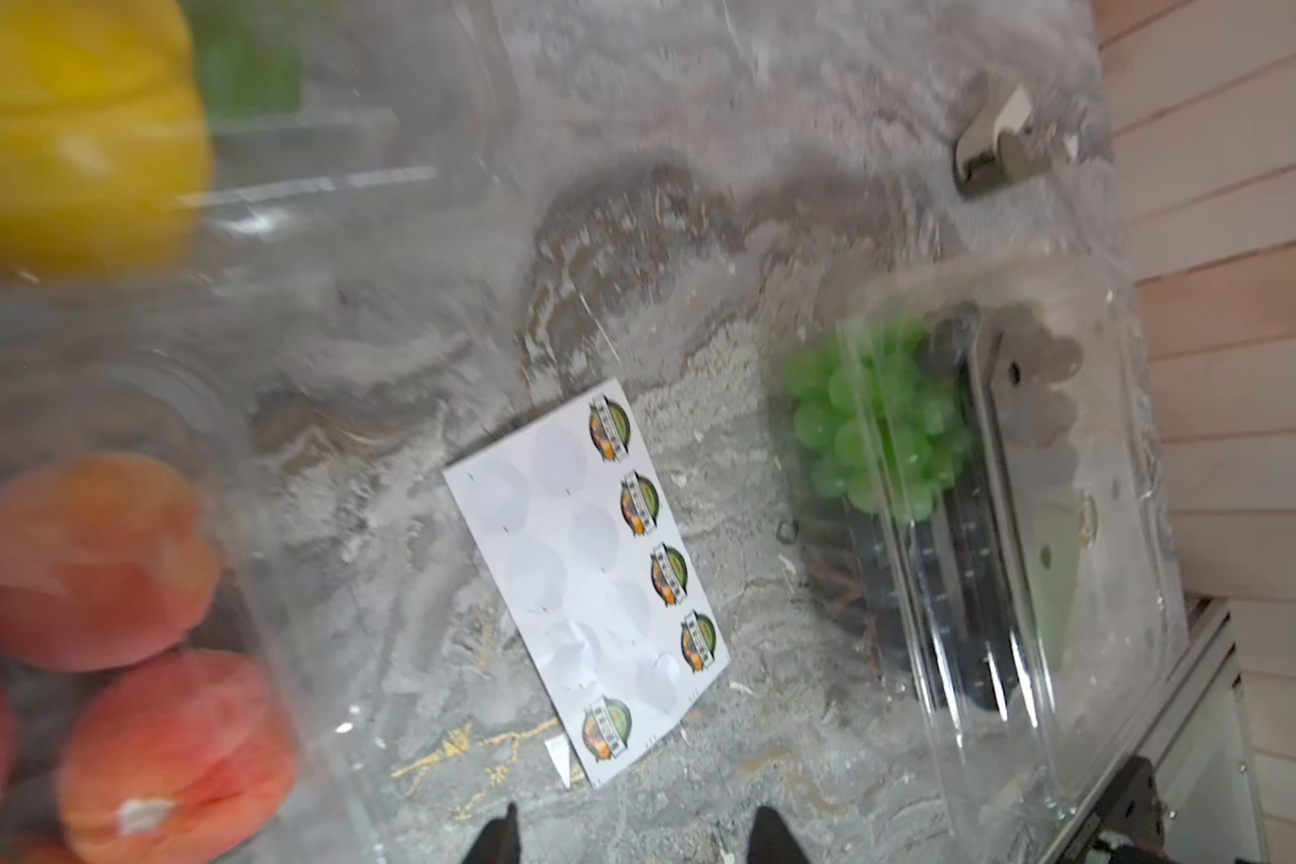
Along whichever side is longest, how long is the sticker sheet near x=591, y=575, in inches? I'd put the sticker sheet near x=591, y=575 at 4.7in.
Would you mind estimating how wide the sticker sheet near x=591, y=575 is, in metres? Something like 0.072m.
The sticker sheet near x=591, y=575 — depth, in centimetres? 22.6cm or so.
